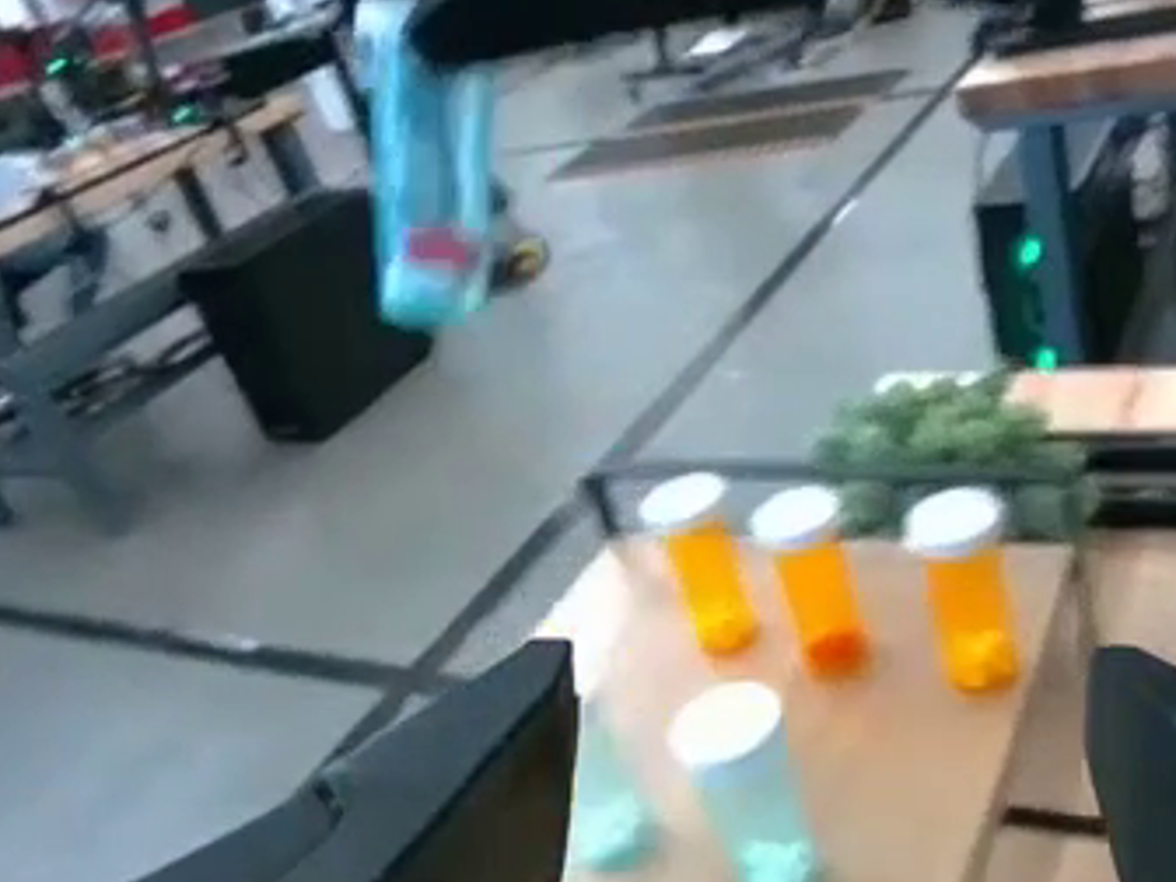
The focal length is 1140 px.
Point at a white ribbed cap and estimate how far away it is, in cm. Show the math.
Location: (796, 523)
Opposite edges: (750, 519), (838, 519)
Size in pixels = 838 - 750 = 88 px
Actual size ≈ 2.8 cm
Depth = focal length × actual size / size in pixels = 1140 × 2.8 / 88 = 36.3 cm
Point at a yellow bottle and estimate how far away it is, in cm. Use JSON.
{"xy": [950, 530], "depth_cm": 32.8}
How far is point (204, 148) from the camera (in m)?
3.419
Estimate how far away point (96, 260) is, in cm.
343.2
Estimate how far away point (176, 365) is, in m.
3.501
